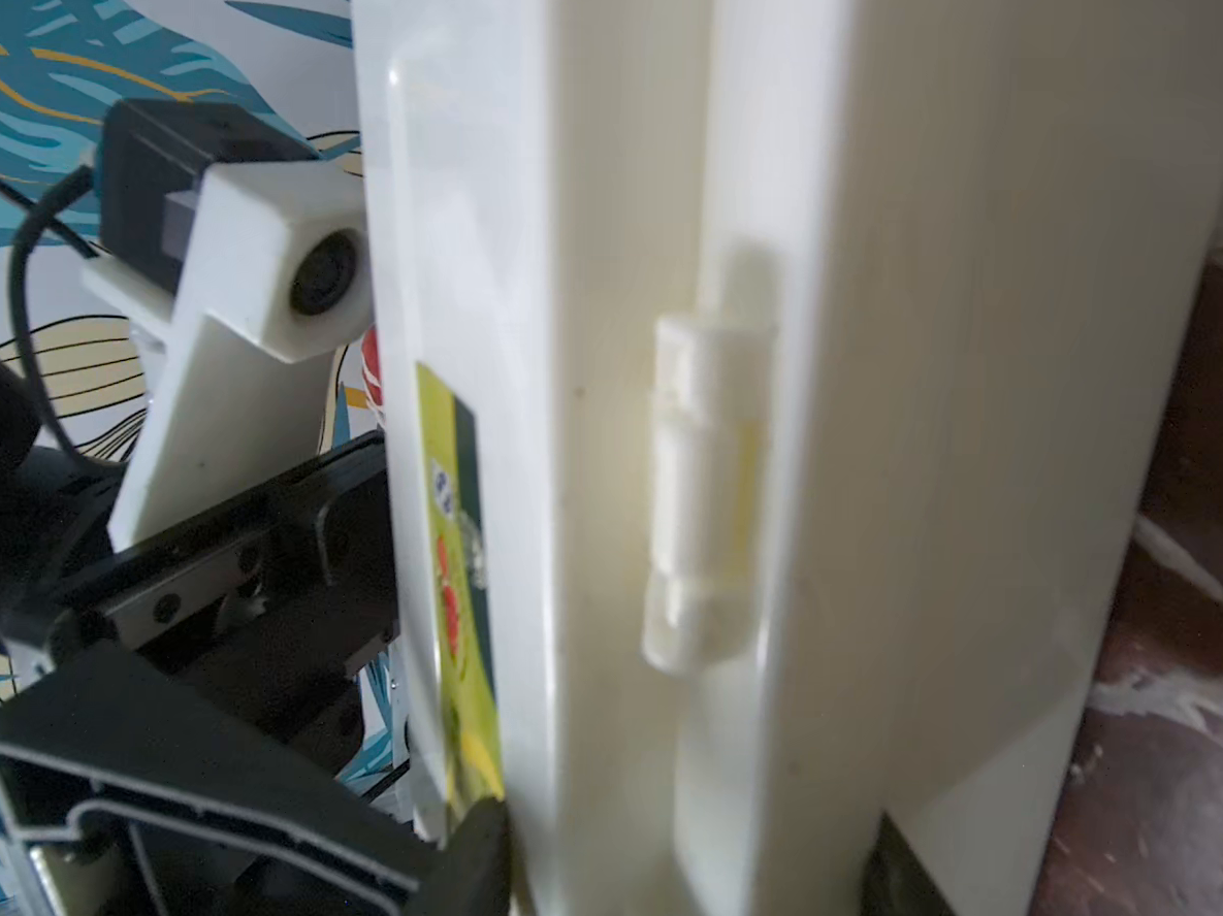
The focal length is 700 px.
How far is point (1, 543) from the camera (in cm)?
17.1
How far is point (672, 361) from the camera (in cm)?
6.2
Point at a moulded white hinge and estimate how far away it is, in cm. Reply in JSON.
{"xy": [708, 493], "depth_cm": 6.2}
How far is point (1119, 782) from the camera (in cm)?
11.1
